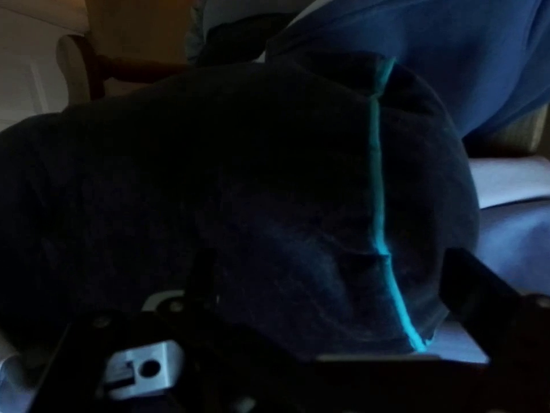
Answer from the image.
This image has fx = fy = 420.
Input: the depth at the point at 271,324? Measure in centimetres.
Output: 19.1 cm, roughly.
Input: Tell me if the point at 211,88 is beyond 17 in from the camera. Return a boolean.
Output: false
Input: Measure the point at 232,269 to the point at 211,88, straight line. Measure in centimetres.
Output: 9.0 cm
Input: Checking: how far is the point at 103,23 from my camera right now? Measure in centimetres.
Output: Its depth is about 155.7 cm.
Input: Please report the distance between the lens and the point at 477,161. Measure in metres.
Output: Roughly 0.292 m from the viewpoint.
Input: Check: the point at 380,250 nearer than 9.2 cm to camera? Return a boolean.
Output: false
